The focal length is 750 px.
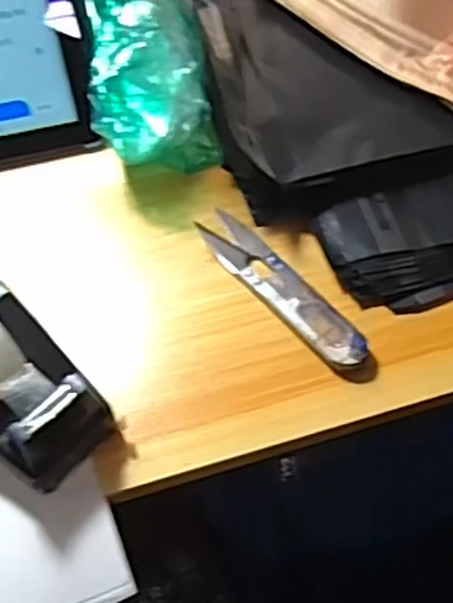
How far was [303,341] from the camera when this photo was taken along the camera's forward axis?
383 millimetres

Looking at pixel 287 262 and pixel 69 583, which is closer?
pixel 69 583

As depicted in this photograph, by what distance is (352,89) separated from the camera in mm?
448

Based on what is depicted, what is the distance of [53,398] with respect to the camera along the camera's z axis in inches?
12.70

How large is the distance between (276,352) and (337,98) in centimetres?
16.1

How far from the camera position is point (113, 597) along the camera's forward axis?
0.329 m

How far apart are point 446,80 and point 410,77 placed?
0.021 m

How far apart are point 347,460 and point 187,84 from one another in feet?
1.675

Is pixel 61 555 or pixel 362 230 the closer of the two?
pixel 61 555

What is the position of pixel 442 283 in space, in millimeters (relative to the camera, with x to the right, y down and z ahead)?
(116, -9, 400)

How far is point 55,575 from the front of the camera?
33.0 centimetres

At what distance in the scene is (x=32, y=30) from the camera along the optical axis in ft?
1.349

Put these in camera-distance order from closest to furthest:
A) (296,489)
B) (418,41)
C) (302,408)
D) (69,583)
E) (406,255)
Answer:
(69,583) → (302,408) → (406,255) → (418,41) → (296,489)

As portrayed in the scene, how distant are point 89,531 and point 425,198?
0.818 ft

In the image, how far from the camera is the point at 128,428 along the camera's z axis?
0.360 m

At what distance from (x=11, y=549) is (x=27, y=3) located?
0.892ft

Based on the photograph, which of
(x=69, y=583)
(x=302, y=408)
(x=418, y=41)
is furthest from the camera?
(x=418, y=41)

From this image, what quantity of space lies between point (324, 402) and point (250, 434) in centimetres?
4.0

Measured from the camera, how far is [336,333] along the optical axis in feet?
1.241

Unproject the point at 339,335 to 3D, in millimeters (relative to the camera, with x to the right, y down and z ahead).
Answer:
(57, 18, 378)

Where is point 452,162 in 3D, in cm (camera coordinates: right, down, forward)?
(12.9, -7.9, 42.9)

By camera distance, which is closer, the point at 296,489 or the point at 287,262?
the point at 287,262

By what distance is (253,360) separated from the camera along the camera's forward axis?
38.0cm
